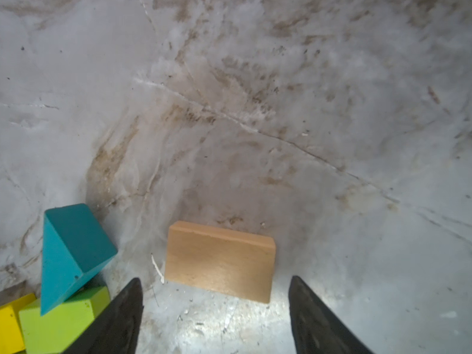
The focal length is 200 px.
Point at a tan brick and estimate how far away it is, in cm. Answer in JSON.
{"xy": [220, 262], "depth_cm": 10.8}
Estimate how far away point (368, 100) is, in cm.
10.5
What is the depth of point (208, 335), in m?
0.125
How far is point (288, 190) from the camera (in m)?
0.114
